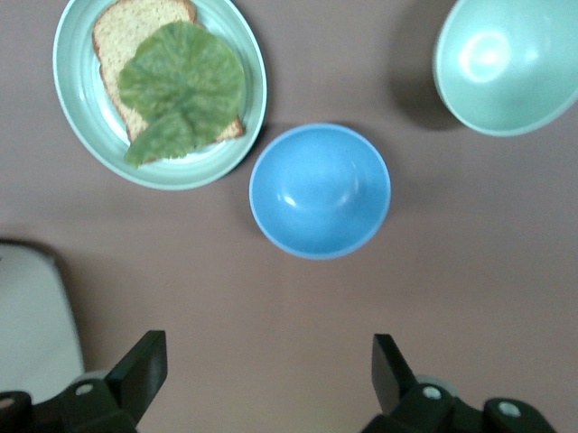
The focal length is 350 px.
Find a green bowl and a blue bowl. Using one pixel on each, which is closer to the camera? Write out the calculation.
Green bowl: pixel (507, 54), depth ≈ 32.8 cm
Blue bowl: pixel (320, 187), depth ≈ 37.8 cm
Compare the depths: 32.8 < 37.8
Closer: green bowl
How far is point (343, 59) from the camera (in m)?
0.342
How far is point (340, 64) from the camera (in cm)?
34.3
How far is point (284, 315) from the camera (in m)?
0.454
